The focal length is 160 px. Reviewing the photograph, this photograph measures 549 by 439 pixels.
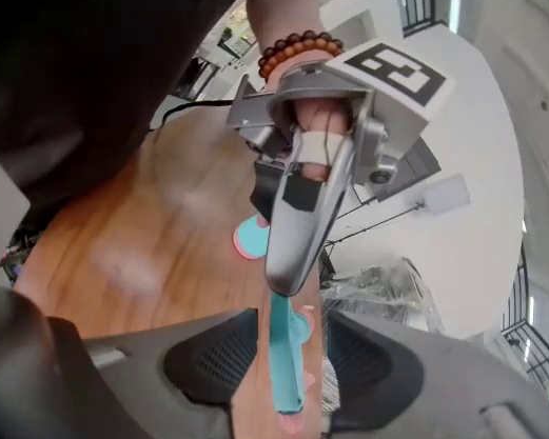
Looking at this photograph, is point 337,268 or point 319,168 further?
point 337,268

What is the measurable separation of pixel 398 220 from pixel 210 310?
5.575 feet

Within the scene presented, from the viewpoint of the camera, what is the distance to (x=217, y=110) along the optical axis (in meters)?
0.512

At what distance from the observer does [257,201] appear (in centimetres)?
16.4

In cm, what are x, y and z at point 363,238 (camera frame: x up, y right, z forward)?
(-19.5, 93.5, 152.7)

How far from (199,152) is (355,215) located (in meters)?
1.579

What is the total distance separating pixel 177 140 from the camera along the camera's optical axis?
0.331 meters

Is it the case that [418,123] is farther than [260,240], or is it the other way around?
[260,240]

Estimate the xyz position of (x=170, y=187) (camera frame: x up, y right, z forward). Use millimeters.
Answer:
(60, -194, 273)

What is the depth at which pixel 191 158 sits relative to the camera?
340mm

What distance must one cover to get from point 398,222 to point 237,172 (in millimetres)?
1577

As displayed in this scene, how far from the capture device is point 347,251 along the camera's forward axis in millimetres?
1651

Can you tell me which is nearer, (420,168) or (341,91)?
(341,91)

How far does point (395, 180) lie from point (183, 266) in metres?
1.637

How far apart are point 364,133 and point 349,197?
65.82 inches

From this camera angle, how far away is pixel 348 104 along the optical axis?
0.096m

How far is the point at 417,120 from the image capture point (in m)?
0.070

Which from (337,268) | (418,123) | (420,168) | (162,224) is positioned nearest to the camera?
(418,123)

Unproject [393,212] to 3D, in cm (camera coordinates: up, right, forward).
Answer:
(8.7, 114.8, 130.5)

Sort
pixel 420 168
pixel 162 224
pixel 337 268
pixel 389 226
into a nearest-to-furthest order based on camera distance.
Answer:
1. pixel 162 224
2. pixel 420 168
3. pixel 389 226
4. pixel 337 268

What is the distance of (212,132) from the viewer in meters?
0.436

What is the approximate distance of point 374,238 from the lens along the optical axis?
4.771 feet

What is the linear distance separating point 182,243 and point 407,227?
1.756 meters
